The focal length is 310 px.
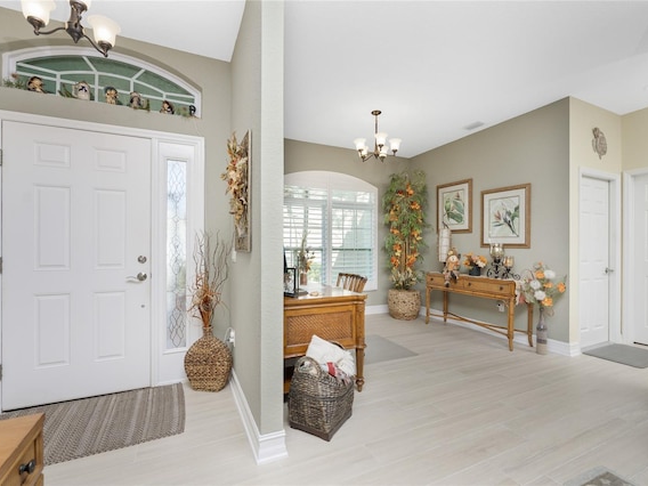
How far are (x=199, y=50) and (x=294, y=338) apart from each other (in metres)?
2.79

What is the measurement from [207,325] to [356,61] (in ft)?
9.39

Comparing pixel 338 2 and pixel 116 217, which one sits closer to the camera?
pixel 338 2

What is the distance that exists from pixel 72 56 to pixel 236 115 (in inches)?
59.0

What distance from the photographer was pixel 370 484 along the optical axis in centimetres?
166

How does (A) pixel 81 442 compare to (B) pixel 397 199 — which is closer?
(A) pixel 81 442

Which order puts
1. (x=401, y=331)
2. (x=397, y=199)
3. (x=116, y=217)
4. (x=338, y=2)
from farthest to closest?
(x=397, y=199) > (x=401, y=331) > (x=116, y=217) > (x=338, y=2)

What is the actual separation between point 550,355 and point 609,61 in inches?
125

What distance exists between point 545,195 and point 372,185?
2.76 metres

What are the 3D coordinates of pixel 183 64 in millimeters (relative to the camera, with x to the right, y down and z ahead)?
(-1344, -1705, 2951)

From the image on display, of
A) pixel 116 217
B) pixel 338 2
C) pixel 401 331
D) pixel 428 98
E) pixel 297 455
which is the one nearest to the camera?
pixel 297 455

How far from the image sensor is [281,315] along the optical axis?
1899 millimetres

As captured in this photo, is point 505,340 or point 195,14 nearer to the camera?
point 195,14

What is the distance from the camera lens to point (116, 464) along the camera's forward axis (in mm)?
1812

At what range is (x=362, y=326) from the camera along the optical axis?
2661 mm

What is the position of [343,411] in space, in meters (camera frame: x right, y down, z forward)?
(0.14, 1.20, 2.19)

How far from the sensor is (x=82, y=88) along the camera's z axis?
2.65 meters

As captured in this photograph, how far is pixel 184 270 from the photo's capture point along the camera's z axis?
2.93m

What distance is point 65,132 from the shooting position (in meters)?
2.53

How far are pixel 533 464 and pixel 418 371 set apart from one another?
1376 mm

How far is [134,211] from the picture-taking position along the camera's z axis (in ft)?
8.95

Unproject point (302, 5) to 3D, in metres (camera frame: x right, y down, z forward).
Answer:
(-0.15, -1.75, 2.28)

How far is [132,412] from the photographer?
2.35 metres
